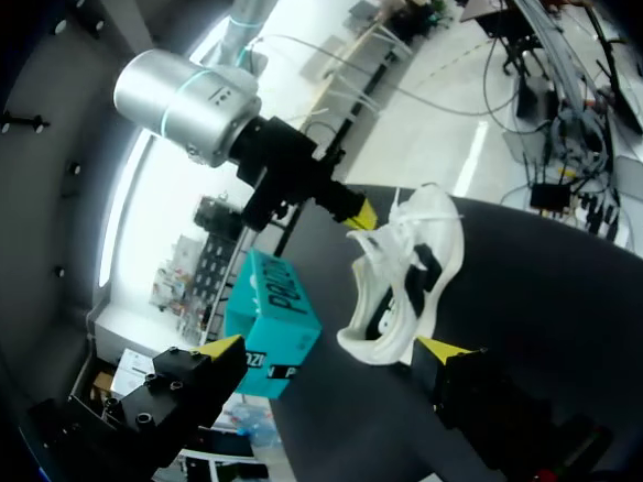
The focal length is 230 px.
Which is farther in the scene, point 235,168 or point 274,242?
point 274,242

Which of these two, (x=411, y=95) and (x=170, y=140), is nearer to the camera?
(x=170, y=140)

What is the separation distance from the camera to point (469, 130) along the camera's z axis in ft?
4.169

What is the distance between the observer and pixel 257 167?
0.226 meters

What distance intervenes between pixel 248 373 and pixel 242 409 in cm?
193.6

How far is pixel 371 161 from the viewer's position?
2301mm

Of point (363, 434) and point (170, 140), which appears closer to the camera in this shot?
point (170, 140)

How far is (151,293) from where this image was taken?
2808 mm

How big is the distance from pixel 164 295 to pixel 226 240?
1.488 metres

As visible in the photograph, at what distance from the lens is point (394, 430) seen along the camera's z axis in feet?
0.816

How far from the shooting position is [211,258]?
2.678 metres

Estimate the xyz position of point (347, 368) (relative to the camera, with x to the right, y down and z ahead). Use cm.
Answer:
(4.8, 24.3, 39.7)

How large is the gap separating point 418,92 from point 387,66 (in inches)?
67.66

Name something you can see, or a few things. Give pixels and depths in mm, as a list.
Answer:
- shoe (401, 273): 278 mm

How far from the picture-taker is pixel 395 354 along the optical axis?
0.268 metres

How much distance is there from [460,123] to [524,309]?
68.30 inches

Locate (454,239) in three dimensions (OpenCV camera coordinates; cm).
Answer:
(18.9, -0.4, 29.4)

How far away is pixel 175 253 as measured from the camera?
2576 mm
